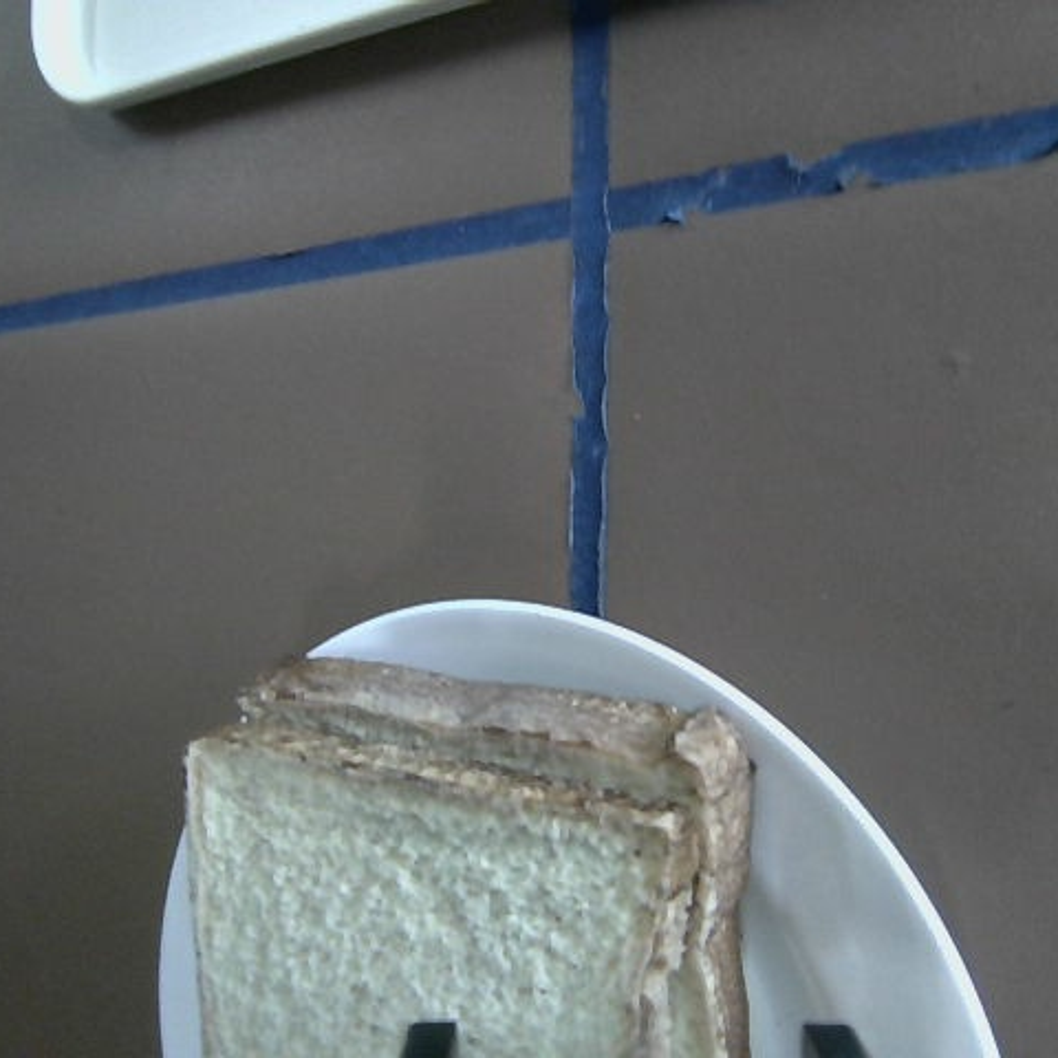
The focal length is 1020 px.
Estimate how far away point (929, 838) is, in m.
0.198
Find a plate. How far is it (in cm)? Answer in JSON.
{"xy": [849, 942], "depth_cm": 18.0}
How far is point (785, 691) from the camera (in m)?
0.213
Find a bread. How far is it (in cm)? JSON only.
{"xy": [510, 860], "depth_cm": 17.5}
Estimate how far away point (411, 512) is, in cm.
26.4
